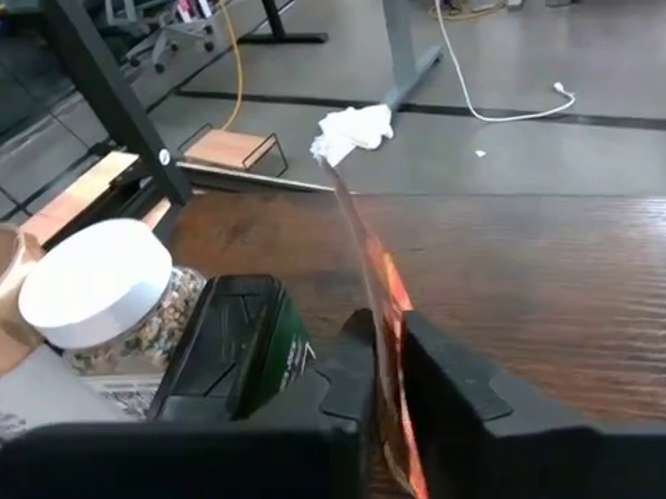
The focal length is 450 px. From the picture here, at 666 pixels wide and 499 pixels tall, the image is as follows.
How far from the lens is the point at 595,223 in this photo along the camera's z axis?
24.2 cm

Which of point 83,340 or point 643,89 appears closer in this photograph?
point 83,340

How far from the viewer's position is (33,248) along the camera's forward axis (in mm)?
160

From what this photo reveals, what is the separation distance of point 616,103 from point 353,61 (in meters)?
1.436

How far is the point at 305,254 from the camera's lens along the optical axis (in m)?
0.280

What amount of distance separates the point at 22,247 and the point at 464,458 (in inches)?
6.28

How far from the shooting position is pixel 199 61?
3261mm

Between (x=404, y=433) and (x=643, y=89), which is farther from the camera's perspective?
(x=643, y=89)

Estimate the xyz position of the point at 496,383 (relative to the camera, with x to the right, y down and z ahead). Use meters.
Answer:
(0.025, 0.020, 0.067)

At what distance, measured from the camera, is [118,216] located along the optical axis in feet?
1.839

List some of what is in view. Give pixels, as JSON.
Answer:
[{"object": "thin spice packet", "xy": [373, 298]}]

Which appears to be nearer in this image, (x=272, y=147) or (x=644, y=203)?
(x=644, y=203)

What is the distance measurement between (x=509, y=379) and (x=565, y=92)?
2.162 m

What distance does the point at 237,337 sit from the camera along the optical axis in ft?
0.459

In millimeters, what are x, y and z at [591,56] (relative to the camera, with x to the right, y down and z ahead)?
(1200, -897, 2039)

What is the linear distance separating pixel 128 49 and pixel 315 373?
404.6 centimetres

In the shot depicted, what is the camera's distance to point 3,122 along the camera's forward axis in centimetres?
293.9

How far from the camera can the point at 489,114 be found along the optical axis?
6.289ft
